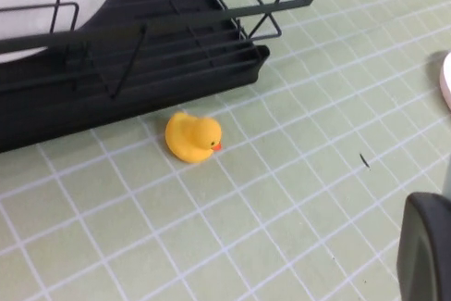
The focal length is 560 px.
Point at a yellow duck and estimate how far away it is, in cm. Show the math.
Pixel: (193, 138)
Edges: (165, 137), (220, 137)
Size in the image = 220 − 165 = 55 px
True size ≈ 5.2 cm
Depth = focal length × true size / size in the image = 560 × 5.2 / 55 = 52.9 cm
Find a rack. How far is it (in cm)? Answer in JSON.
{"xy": [164, 44], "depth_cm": 60.2}
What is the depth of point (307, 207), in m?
0.561
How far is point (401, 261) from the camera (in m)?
0.115
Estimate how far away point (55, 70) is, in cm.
51.2
